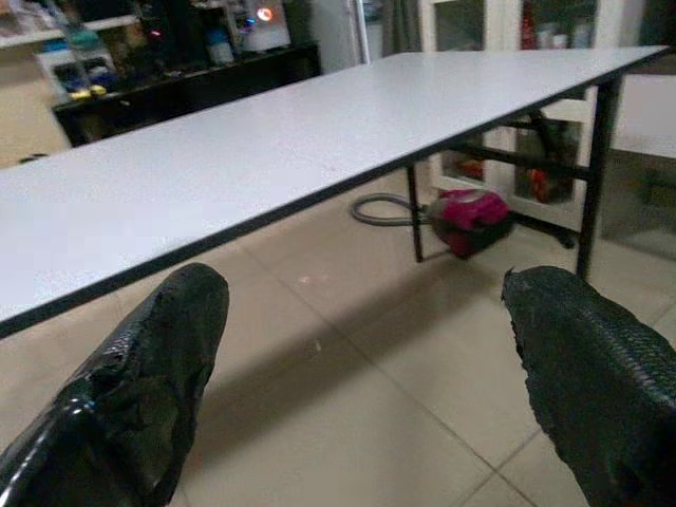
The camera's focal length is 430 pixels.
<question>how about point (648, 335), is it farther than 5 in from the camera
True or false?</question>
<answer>false</answer>
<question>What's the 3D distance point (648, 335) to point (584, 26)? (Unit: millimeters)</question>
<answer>~1306 mm</answer>
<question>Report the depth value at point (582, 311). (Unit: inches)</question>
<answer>That's 2.9 in.</answer>
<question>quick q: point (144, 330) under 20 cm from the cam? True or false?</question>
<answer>true</answer>
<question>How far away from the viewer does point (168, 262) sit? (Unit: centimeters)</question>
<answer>Roughly 40.1 cm.</answer>
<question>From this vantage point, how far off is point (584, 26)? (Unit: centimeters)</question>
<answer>Point (584, 26) sits about 108.8 cm away.</answer>
